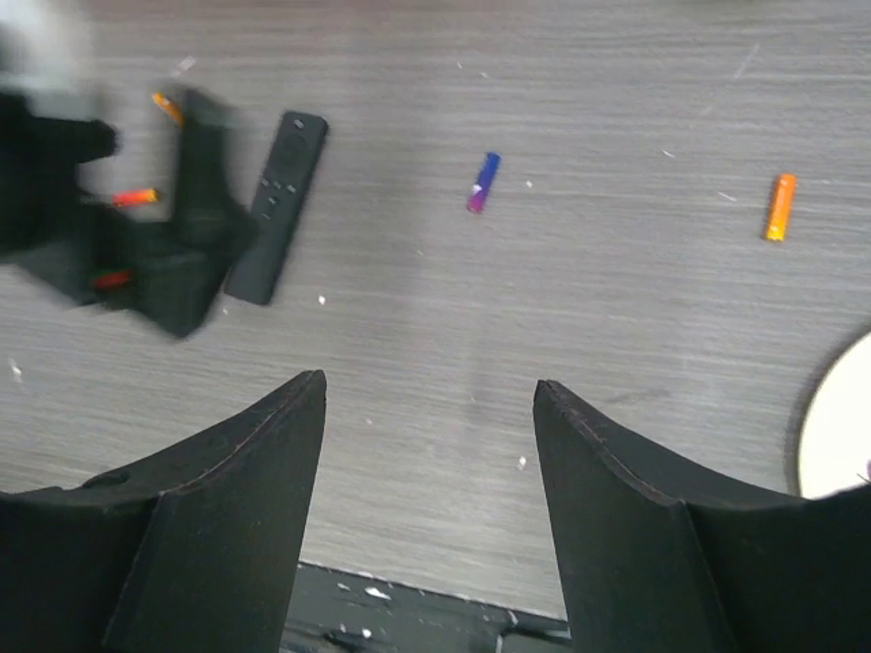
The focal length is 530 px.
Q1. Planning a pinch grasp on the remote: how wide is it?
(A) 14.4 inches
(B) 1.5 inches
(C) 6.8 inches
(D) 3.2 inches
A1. (B) 1.5 inches

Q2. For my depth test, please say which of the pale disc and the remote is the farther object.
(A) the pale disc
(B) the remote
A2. (B) the remote

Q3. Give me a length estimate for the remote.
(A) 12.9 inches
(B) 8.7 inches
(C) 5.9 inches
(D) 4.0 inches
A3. (C) 5.9 inches

